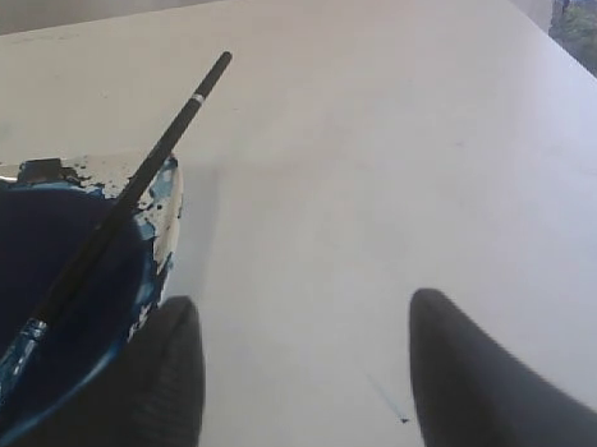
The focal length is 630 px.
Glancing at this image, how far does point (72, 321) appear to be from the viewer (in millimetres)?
336

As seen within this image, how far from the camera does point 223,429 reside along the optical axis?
0.934 ft

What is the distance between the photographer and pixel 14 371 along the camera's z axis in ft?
1.012

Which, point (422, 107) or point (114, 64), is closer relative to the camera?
point (422, 107)

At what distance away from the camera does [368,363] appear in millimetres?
301

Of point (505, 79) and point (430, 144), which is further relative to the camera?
point (505, 79)

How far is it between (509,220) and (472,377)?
292 mm

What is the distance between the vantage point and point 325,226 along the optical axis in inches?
14.85

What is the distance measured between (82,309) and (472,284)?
0.206 metres

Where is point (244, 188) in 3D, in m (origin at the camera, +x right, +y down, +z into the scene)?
(-0.035, -0.023, 0.415)

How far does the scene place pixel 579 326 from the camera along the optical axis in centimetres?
30.3

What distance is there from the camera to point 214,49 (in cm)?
58.7

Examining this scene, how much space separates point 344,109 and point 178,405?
0.392 meters

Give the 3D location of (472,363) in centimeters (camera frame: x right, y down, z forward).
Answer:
(2.4, 1.9, 9.0)

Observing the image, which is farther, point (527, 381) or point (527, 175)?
point (527, 175)

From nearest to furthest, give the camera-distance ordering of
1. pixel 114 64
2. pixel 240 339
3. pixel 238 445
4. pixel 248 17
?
pixel 238 445
pixel 240 339
pixel 114 64
pixel 248 17

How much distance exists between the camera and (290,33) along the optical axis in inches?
23.38

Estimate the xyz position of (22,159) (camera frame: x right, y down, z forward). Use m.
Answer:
(-0.210, -0.049, 0.476)

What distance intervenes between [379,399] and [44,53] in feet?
1.693

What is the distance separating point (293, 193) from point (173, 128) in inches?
3.74

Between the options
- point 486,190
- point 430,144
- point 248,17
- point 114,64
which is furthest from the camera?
point 248,17

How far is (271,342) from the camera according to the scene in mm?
317

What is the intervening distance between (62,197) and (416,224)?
0.234 meters
